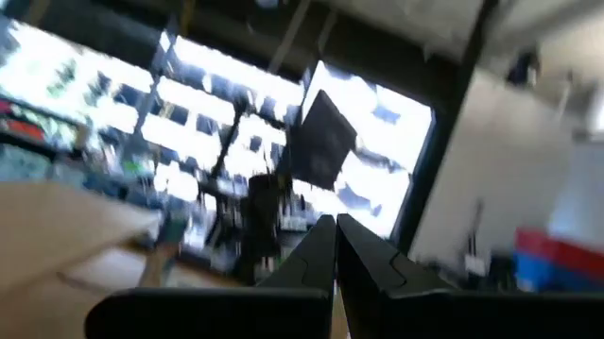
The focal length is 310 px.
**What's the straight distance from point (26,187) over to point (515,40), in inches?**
Close to 129.3 in.

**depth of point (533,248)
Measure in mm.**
About 2375 mm from the camera.

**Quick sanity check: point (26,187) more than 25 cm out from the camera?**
yes

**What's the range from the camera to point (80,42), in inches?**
The camera is 113.4 in from point (80,42).

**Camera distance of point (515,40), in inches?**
Estimated at 101.6 in.

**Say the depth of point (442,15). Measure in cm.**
Point (442,15) sits about 256.1 cm away.

